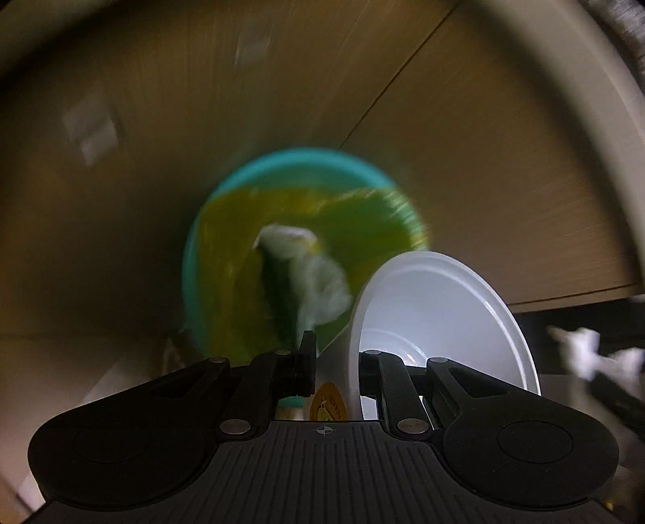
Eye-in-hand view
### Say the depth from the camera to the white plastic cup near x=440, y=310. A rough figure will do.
approx. 17 cm

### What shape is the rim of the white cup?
The rim of the cup is round.

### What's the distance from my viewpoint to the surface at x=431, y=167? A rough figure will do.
approx. 35 cm

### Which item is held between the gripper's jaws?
A white cup is between the gripper's jaws.

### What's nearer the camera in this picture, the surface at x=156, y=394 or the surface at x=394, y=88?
the surface at x=156, y=394

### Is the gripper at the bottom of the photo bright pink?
No, it's black.

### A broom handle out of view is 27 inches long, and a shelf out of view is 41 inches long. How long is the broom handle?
27 inches

